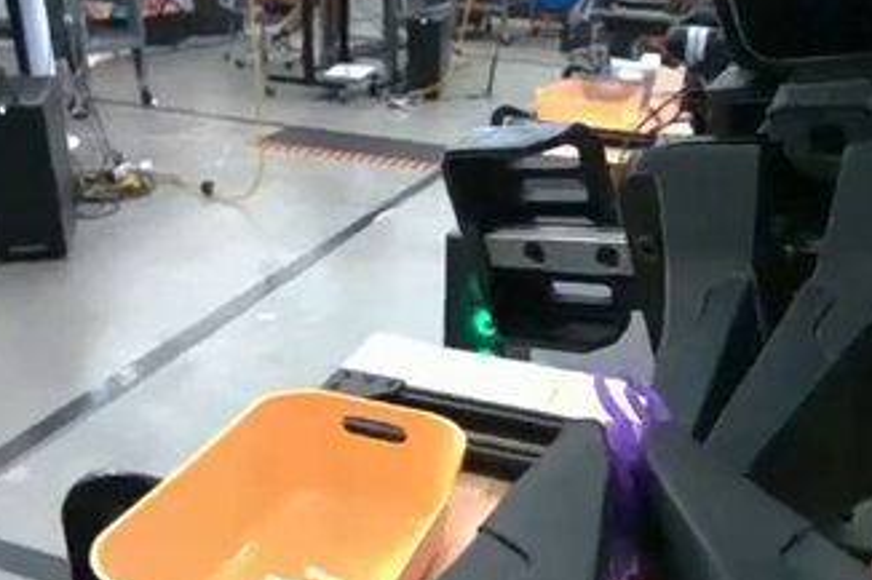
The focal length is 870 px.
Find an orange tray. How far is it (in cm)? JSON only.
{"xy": [282, 538], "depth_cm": 55.1}
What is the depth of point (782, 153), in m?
0.163
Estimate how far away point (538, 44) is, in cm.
545.3
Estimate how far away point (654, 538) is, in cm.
8.7
